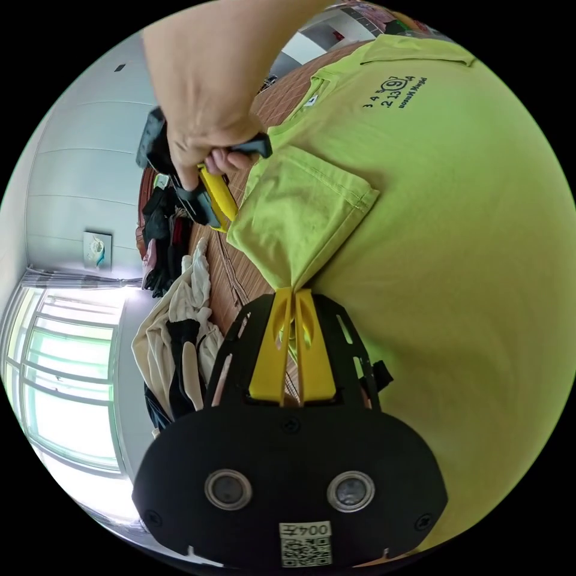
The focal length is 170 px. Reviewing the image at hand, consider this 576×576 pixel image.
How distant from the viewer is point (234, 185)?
390 millimetres

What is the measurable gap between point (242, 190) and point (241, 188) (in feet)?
0.035

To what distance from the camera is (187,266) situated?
1.517 ft

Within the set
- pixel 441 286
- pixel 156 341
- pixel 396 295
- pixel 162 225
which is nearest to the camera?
pixel 441 286

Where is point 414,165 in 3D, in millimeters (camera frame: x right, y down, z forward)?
(98, -102, 86)

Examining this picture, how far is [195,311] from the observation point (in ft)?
1.311

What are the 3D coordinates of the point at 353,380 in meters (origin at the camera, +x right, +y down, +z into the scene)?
(0.028, 0.037, 0.065)

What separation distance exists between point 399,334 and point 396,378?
2.9 centimetres

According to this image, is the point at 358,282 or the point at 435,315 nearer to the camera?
the point at 435,315

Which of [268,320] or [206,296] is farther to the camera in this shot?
[206,296]

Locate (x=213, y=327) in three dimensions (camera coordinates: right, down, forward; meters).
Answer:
(-0.157, 0.064, 0.328)

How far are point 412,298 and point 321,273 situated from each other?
0.269 feet

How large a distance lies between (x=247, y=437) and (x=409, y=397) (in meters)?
0.098

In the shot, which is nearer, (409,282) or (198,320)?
(409,282)

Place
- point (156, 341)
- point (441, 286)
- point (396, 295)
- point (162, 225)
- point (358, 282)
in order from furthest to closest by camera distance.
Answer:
1. point (162, 225)
2. point (156, 341)
3. point (358, 282)
4. point (396, 295)
5. point (441, 286)

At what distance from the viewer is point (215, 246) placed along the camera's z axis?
0.418 metres

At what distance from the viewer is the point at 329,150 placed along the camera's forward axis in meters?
0.153

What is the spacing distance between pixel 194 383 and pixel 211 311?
0.179 m

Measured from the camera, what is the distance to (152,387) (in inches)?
10.09

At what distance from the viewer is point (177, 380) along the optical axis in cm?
25.8

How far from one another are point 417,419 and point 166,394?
40.2 centimetres

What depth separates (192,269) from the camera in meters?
0.425

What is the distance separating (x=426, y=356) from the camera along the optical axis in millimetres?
77
